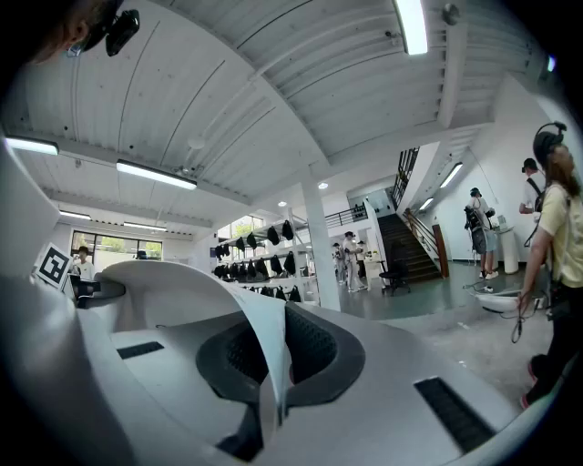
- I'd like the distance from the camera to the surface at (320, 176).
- 87in from the camera.
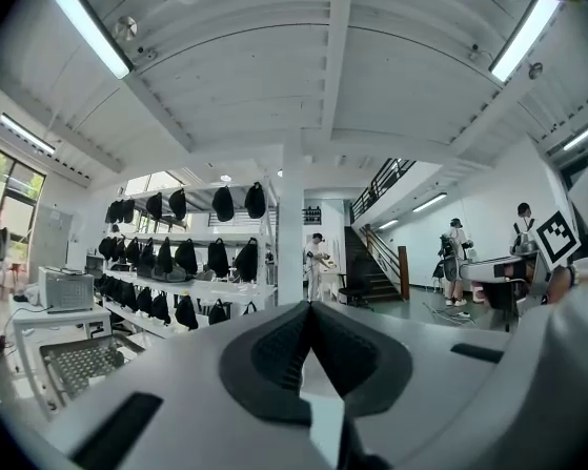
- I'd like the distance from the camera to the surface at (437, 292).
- 121in from the camera.
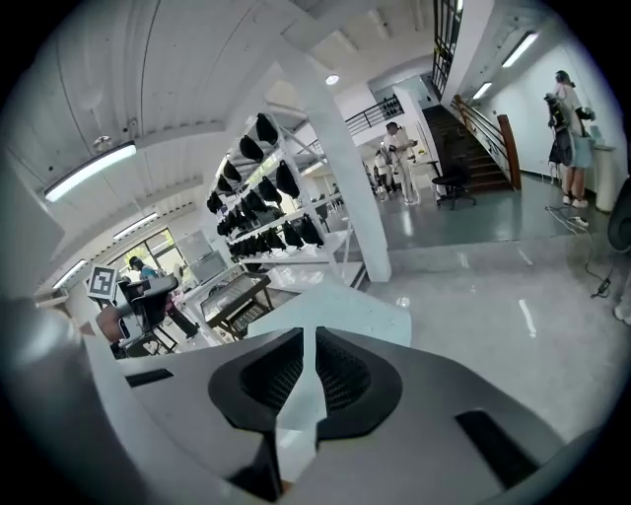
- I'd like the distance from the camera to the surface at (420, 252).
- 51in from the camera.
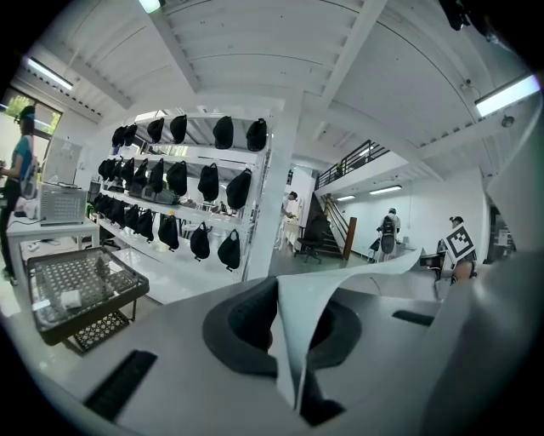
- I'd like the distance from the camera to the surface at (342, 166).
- 190in from the camera.
